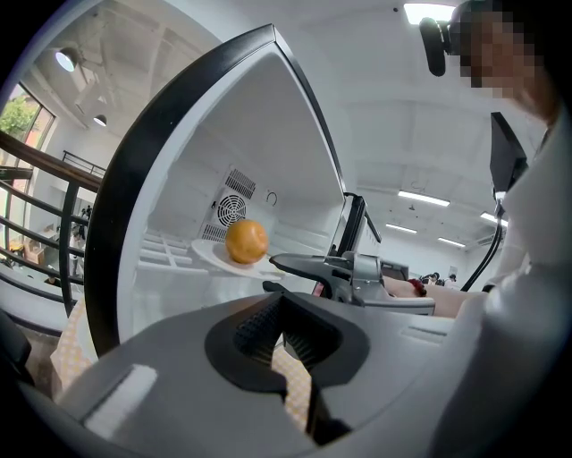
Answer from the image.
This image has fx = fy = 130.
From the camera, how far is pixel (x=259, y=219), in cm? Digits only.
40.9
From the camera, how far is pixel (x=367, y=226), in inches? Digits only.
17.0
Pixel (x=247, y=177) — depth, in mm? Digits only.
331
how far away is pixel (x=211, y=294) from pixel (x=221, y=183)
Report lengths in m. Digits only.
0.296
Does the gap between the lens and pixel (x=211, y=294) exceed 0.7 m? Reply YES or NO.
NO
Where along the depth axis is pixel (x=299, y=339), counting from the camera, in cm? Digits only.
7.9
